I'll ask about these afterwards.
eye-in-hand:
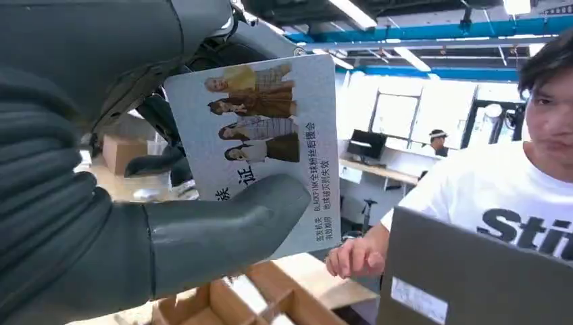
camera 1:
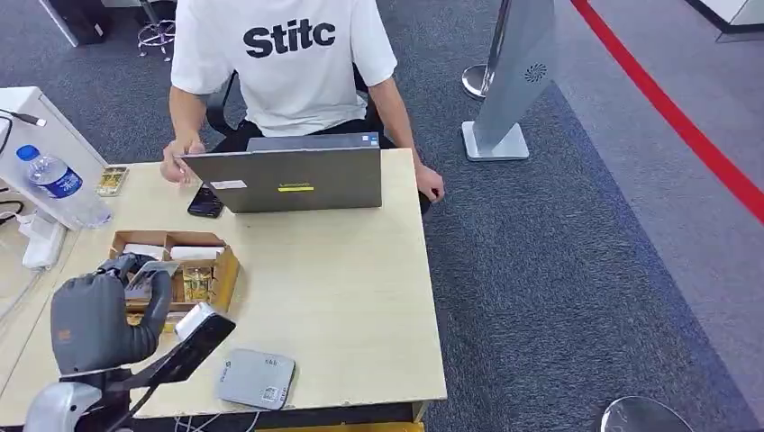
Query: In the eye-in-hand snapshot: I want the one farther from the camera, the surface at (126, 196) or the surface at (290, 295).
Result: the surface at (126, 196)
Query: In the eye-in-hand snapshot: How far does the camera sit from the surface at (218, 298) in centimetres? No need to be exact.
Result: 37 centimetres
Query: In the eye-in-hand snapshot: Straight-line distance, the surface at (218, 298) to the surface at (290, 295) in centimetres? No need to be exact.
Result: 10 centimetres
